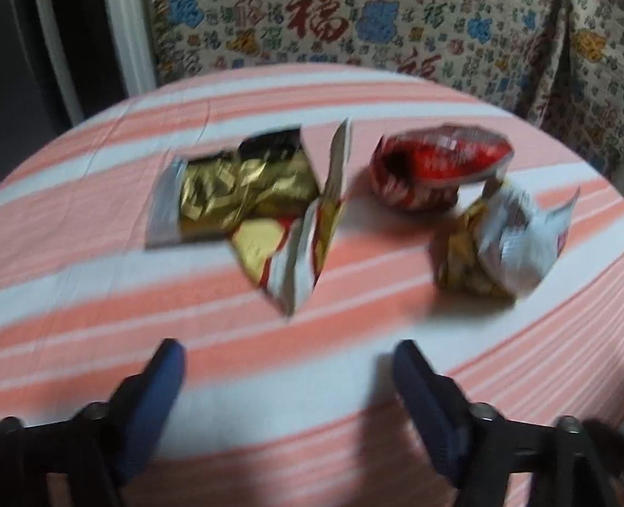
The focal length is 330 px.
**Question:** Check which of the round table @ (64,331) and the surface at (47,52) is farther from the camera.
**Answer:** surface at (47,52)

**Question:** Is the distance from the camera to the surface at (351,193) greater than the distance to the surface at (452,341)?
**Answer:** yes

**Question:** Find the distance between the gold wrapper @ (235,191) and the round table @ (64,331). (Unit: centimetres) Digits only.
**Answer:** 10.1

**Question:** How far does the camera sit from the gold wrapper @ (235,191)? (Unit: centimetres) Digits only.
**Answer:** 14.0

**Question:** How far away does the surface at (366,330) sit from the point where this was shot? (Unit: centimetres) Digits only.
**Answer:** 12.8

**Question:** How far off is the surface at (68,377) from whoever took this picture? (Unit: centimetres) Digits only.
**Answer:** 10.0

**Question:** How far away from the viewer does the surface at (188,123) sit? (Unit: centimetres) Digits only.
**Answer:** 22.0

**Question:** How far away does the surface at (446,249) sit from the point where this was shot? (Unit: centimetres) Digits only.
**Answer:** 15.9

